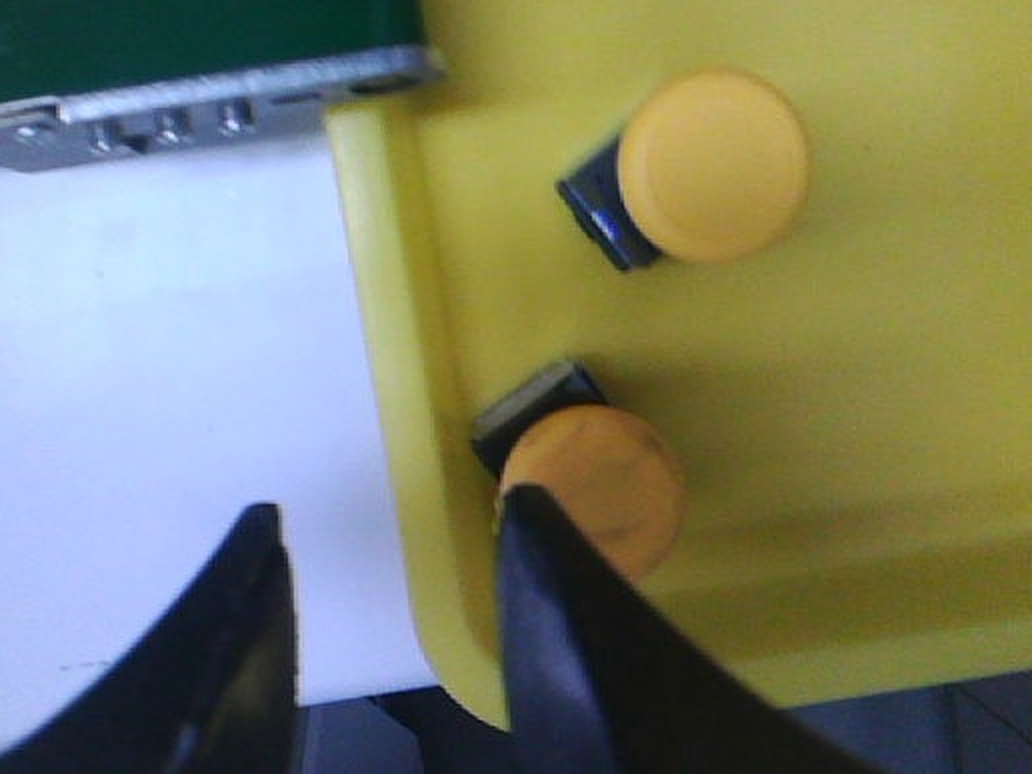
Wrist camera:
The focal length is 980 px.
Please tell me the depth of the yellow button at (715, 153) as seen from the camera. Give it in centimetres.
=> Depth: 19.9 cm.
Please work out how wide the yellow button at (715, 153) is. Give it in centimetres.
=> It measures about 3.7 cm.
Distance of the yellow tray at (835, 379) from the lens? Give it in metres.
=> It's roughly 0.274 m from the lens.
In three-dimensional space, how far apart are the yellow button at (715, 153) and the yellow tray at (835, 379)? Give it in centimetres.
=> 10.8 cm or so.
